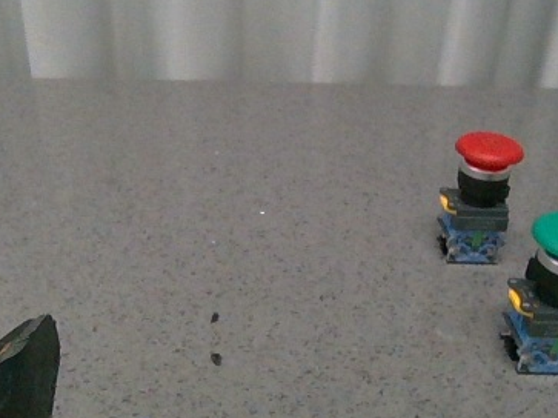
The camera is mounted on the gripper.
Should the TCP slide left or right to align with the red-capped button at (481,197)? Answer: right
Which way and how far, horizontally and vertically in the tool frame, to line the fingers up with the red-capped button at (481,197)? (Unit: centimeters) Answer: 13.1 to the right, then 10.9 down
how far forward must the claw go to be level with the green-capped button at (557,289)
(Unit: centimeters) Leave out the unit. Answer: 14.3
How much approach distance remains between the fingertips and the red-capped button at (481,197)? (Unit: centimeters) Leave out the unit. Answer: 23.6
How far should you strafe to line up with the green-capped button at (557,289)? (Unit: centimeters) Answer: 13.4 to the right
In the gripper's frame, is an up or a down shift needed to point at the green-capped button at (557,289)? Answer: down
